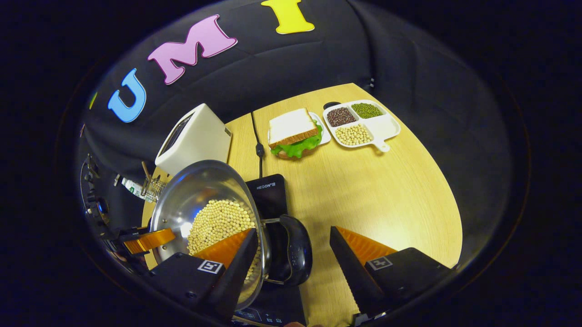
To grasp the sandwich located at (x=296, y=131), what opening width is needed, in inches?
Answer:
4.3 inches
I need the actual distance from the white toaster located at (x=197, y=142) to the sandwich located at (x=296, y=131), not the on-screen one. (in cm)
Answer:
22.4 centimeters
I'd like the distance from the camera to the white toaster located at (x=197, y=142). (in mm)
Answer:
277 millimeters
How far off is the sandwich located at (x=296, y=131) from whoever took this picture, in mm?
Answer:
285 millimeters
